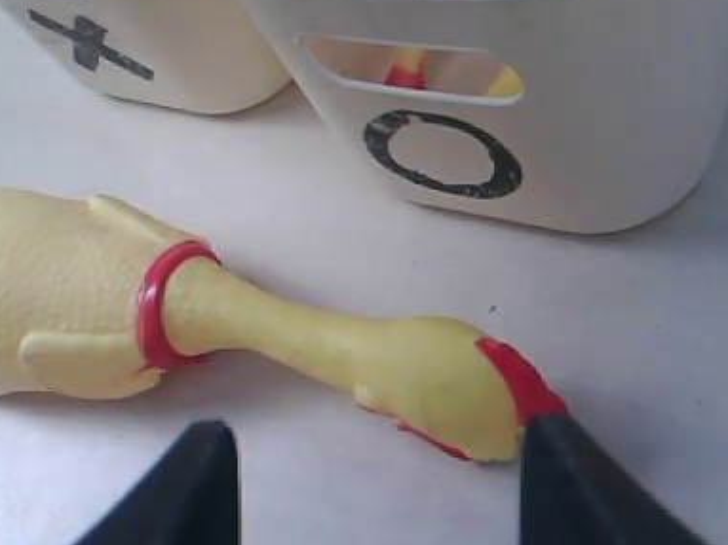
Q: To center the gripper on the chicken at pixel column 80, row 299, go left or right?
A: left
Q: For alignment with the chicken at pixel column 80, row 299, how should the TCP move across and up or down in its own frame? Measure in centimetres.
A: left by 11.1 and down by 7.6
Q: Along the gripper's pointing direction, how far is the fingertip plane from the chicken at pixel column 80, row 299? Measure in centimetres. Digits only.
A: 22.9
